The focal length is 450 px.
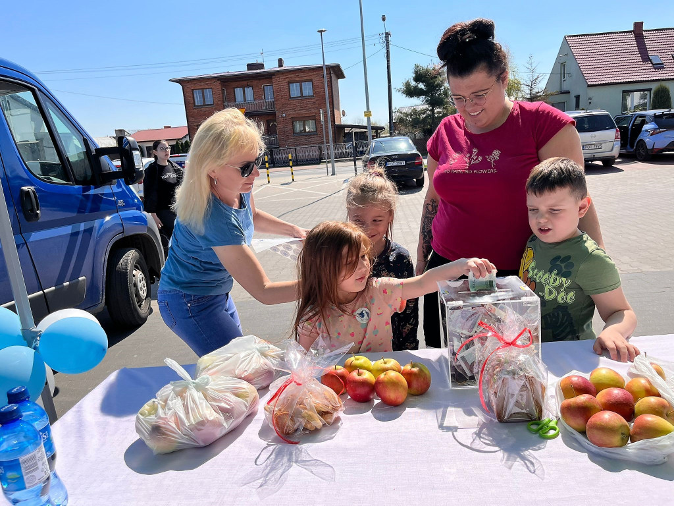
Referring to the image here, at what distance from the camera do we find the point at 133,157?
13.3ft

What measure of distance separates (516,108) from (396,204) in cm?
79

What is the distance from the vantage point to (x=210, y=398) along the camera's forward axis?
1458 millimetres

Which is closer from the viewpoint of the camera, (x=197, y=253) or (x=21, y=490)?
(x=21, y=490)

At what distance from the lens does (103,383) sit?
1.88 m

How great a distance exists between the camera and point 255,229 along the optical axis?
2.86 meters

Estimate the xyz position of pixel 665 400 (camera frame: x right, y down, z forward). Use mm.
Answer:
(936, 421, 1295)

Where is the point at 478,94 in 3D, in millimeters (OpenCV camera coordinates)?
(656, -732, 2104)

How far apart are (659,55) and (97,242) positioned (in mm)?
34937

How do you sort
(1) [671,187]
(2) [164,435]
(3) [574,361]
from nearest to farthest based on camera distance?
(2) [164,435], (3) [574,361], (1) [671,187]

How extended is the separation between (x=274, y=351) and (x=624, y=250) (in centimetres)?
628

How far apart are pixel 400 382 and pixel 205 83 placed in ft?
141

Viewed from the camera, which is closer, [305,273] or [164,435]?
[164,435]

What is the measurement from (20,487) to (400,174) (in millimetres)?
13614

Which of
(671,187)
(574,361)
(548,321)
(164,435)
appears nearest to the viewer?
(164,435)

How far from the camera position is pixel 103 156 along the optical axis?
14.5 feet

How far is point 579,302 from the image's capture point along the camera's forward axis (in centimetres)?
196

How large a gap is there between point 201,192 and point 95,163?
9.03 feet

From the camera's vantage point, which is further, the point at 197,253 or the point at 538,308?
the point at 197,253

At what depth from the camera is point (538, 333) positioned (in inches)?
60.2

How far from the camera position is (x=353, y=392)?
1.58m

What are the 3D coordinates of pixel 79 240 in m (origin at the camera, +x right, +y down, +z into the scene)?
(-2.24, -0.11, 3.97)

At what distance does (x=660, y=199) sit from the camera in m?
9.64
